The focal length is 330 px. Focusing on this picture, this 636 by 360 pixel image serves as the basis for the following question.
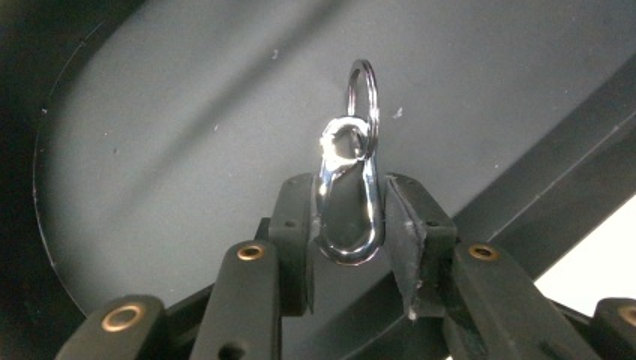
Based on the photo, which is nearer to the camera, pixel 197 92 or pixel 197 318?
pixel 197 318

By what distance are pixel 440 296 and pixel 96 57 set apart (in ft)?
0.438

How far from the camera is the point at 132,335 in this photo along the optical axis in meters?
0.052

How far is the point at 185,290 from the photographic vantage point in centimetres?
11.7

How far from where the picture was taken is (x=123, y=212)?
11.6 cm

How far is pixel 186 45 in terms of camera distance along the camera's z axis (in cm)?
11.4

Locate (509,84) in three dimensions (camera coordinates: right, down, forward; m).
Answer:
(0.068, -0.034, 0.115)

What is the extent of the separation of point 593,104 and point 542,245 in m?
0.059

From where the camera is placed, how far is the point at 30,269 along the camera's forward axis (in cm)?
10.8

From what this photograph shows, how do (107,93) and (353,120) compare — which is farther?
(107,93)

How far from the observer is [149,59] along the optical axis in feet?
0.374

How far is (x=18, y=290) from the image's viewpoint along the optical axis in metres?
0.102

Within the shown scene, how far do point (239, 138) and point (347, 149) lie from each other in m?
0.043

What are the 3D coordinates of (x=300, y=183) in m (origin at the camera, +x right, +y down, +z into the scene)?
(-0.005, 0.001, 0.093)

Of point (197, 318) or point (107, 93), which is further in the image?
point (107, 93)

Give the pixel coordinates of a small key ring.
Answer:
[363, 93]

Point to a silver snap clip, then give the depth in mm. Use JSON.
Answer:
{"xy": [348, 206], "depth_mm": 95}

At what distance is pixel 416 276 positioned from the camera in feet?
0.252

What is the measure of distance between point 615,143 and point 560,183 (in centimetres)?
2.2
